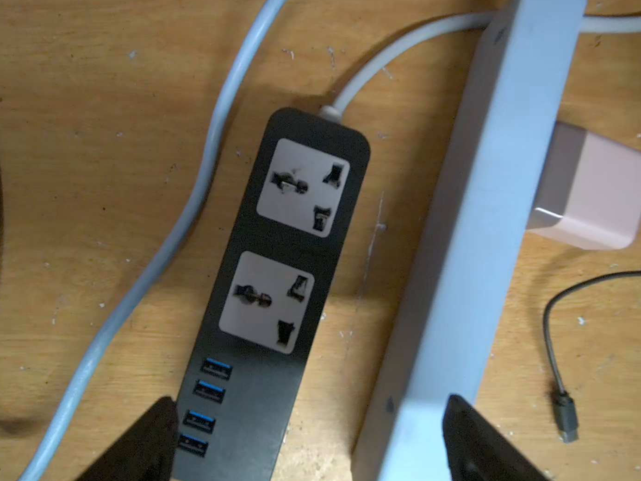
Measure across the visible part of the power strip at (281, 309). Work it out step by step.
True size ~ 4.8 cm
Edge pixels: (213, 289), (319, 321)
Size in pixels = sqrt((319 - 213)**2 + (321 - 289)**2) = 111 px
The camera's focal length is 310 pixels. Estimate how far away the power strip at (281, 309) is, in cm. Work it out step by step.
Depth = focal length * true size / size in pixels = 310 * 4.8 / 111 = 13.4 cm
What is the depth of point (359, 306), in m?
0.163
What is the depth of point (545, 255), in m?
0.166
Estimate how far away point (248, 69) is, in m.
0.169
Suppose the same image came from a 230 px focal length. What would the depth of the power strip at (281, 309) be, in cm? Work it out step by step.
Depth = focal length * true size / size in pixels = 230 * 4.8 / 111 = 9.9 cm
